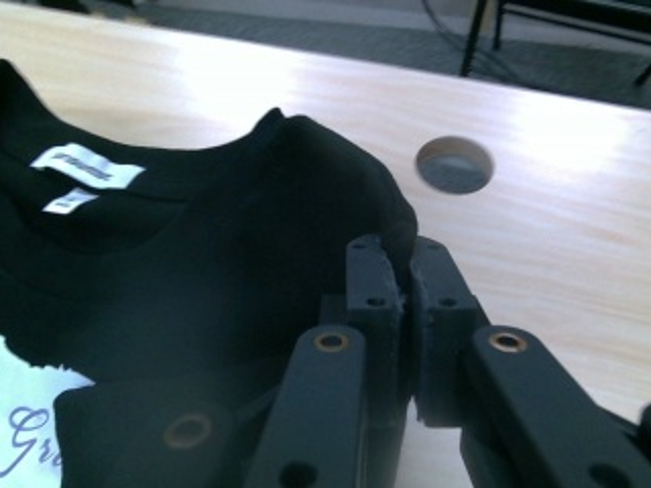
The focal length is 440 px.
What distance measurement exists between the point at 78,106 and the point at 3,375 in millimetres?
231

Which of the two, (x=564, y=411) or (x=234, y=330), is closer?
(x=564, y=411)

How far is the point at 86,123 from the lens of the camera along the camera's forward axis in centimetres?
33.3

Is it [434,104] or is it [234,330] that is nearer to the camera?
[234,330]

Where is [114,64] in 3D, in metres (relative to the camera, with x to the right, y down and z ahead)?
(-0.171, -0.147, 0.370)

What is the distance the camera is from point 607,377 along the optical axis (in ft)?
0.660

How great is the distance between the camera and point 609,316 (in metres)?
0.217

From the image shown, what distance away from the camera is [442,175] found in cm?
27.6

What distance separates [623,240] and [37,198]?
0.992ft

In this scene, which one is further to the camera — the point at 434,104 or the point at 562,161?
the point at 434,104

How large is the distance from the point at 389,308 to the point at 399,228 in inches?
1.32

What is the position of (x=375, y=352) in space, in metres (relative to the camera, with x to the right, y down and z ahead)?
(0.009, 0.020, 0.079)

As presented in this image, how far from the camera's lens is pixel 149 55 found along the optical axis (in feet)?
1.223

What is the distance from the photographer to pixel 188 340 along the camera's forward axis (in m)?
0.181

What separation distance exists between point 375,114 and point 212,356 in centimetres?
20.6

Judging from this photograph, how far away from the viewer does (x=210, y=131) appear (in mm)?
317

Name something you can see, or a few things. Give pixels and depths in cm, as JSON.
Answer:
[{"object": "cloth", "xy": [401, 253], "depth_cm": 10.1}]

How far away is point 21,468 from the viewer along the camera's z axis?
170 mm
